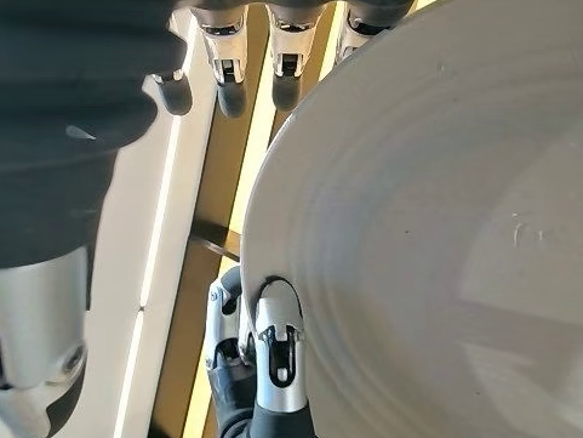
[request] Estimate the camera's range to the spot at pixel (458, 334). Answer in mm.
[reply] 177 millimeters
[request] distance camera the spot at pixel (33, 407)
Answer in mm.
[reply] 72 millimeters
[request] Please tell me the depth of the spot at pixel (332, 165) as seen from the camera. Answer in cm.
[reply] 13.5 centimeters
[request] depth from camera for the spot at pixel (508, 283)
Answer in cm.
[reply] 16.6 centimeters
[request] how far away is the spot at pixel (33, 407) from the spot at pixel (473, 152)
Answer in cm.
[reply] 15.0 centimeters
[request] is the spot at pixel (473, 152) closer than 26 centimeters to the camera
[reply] yes
